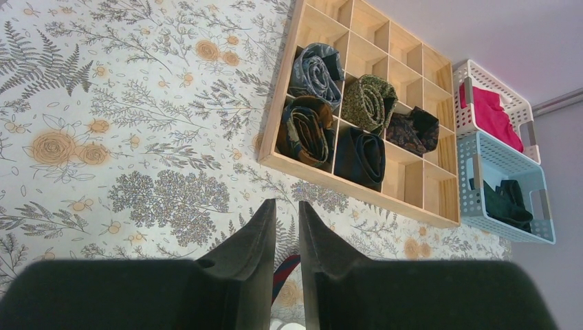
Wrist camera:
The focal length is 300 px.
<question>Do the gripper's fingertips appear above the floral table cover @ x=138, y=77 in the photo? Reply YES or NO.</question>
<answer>NO.</answer>
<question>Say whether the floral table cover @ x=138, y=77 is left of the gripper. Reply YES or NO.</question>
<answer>YES</answer>
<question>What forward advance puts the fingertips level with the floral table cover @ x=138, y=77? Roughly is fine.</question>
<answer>About 29 cm along the axis.</answer>
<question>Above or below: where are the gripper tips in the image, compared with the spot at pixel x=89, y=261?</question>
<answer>In the image, the gripper tips are above the spot at pixel x=89, y=261.</answer>
